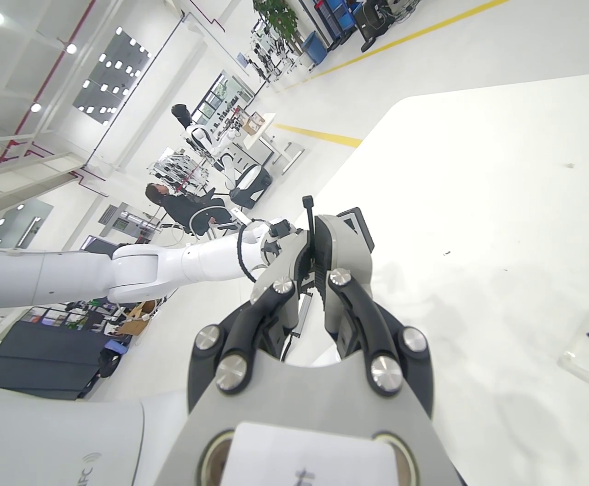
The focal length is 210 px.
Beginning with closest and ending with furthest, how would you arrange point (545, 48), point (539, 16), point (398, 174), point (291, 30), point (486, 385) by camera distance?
1. point (486, 385)
2. point (398, 174)
3. point (545, 48)
4. point (539, 16)
5. point (291, 30)

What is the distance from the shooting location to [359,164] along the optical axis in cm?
66.9

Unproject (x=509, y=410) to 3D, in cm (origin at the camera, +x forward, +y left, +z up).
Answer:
(23.1, -22.4, -20.8)

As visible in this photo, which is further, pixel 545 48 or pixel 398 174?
pixel 545 48

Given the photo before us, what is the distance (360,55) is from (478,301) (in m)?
3.957

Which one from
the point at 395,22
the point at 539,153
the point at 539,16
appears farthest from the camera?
the point at 395,22

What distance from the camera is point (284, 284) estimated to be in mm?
86

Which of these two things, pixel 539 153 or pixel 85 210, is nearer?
pixel 539 153

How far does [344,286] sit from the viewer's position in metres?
0.083

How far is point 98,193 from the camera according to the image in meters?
5.070

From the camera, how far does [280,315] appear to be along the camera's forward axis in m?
0.081

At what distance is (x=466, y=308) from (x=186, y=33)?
7282 millimetres

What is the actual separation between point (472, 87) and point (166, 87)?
641.4cm

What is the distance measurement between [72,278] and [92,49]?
716.4cm

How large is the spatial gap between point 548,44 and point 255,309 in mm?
2084

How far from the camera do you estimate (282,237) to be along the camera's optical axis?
0.717 ft

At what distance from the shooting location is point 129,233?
17.257ft

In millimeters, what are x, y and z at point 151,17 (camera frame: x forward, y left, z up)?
(4669, 3673, 4801)

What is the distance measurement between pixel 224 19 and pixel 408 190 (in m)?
6.713

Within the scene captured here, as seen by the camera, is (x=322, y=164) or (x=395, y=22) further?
(x=395, y=22)

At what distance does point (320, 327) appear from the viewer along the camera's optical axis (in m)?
1.260

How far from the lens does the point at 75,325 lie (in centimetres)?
336.7

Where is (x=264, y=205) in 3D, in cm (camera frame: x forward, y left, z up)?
(283.6, 66.1, 29.5)
